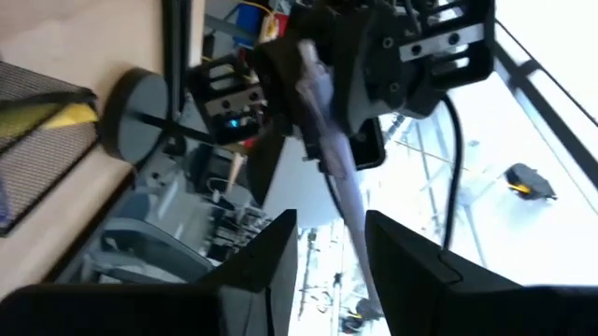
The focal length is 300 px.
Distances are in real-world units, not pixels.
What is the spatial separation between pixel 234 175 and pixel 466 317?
10.204 feet

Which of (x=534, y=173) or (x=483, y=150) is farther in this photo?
(x=483, y=150)

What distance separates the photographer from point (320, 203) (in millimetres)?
472

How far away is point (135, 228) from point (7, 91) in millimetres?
1360

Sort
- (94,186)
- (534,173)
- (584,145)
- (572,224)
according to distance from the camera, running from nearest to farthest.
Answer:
(94,186) → (584,145) → (572,224) → (534,173)

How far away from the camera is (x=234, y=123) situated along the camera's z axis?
21.6 cm

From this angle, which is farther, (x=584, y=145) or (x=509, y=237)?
(x=509, y=237)

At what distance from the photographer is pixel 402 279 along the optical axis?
0.243ft

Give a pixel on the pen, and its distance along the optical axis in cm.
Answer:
[343, 161], 12.7 cm

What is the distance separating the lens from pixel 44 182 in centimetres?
20.8

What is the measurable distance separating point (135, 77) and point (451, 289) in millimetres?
488

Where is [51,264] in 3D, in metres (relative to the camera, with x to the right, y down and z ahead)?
(-0.342, 0.131, 0.410)

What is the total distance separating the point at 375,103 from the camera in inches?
6.63

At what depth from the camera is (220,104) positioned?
0.655 ft

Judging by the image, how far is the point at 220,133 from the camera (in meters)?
0.213

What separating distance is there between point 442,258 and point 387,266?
0.060 ft

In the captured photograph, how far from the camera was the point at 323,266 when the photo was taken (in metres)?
4.428

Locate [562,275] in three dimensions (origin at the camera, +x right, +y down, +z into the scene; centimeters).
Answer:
(181.2, 73.3, 205.8)
